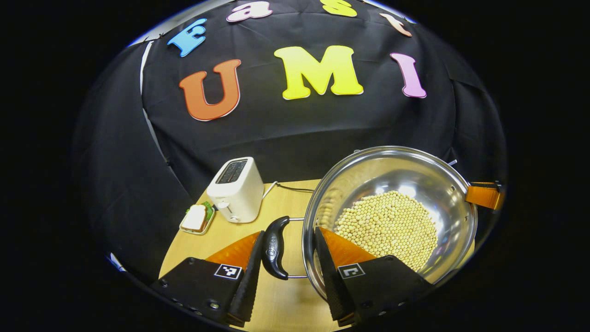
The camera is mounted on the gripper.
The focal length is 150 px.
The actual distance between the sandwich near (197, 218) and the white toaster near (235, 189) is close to twenty-three centimetres.
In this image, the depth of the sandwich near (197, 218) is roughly forty-one centimetres.
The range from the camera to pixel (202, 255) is thirty-one centimetres.
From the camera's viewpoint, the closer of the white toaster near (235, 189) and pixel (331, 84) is the white toaster near (235, 189).
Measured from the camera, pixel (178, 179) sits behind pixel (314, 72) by eighteen centimetres.
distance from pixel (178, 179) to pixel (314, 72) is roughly ninety-two centimetres
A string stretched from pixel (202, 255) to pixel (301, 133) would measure sixty-three centimetres.
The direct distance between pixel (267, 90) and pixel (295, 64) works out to seventeen centimetres.
